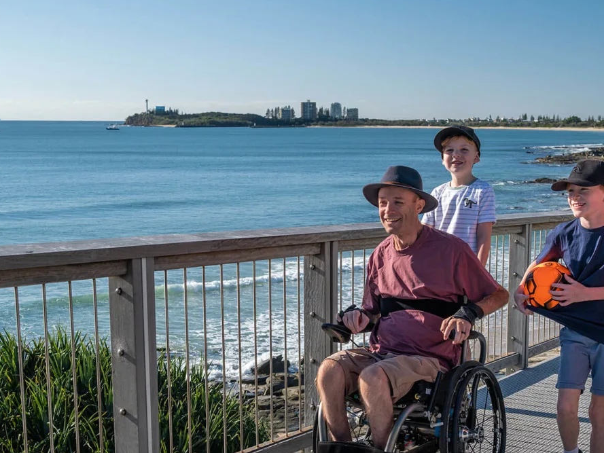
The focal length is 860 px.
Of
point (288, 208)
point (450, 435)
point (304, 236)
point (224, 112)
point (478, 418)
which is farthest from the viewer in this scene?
point (224, 112)

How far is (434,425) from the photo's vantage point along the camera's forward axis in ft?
9.08

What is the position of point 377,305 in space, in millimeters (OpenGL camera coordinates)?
(273, -288, -3087)

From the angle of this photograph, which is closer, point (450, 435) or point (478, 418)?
point (450, 435)

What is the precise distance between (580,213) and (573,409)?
2.27 feet

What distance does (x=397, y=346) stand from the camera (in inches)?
116

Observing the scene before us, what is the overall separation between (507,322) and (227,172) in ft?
194

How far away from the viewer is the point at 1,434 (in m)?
4.35

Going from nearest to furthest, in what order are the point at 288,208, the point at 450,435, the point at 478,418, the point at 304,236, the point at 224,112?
the point at 450,435 → the point at 304,236 → the point at 478,418 → the point at 288,208 → the point at 224,112

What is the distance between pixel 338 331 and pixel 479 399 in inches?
70.0

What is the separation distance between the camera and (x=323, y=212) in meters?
41.8

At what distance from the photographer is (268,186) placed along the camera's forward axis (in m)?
53.7

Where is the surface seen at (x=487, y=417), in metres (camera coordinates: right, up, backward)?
(0.94, -0.97, -4.26)

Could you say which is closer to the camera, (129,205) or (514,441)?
(514,441)

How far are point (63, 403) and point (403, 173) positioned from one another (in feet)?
8.63

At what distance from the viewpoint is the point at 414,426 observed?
2820 mm

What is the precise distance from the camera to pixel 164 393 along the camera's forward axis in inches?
179

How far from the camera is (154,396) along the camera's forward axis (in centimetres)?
296

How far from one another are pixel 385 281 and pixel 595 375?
0.81m

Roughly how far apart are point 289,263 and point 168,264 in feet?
68.3

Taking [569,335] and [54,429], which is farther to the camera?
[54,429]

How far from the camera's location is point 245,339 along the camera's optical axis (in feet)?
42.6

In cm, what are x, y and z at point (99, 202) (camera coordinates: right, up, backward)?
(-1071, 125, -4663)
